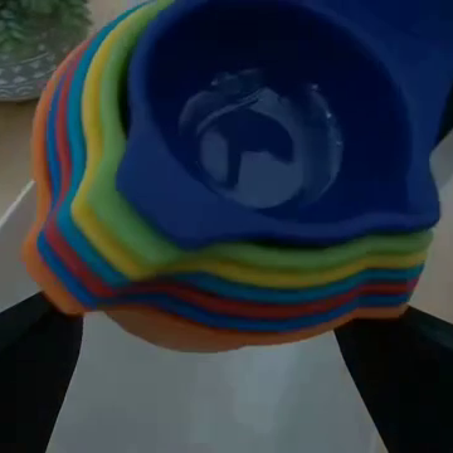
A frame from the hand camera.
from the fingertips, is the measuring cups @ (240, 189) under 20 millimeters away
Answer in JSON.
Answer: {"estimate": false}
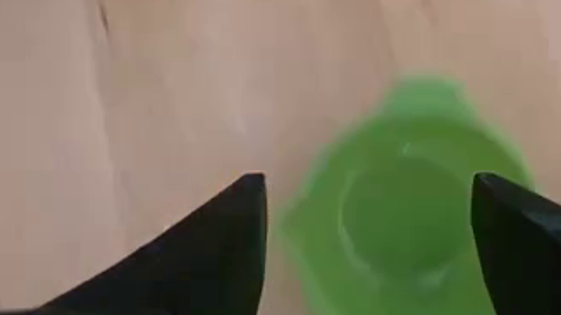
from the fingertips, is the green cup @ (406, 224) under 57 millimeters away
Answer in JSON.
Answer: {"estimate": true}
